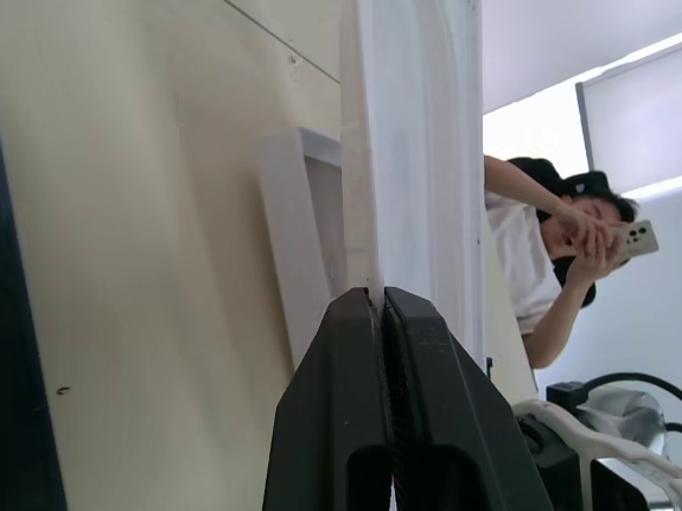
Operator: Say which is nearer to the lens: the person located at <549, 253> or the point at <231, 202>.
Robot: point at <231, 202>
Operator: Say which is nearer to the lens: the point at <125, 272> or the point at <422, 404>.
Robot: point at <422, 404>
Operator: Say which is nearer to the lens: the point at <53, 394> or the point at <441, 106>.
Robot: point at <53, 394>
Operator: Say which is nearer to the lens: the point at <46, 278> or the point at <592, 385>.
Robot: point at <46, 278>
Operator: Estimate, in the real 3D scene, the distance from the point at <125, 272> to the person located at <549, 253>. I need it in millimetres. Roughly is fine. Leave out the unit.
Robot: 1110
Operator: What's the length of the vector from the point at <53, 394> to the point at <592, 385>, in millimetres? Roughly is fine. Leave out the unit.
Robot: 289
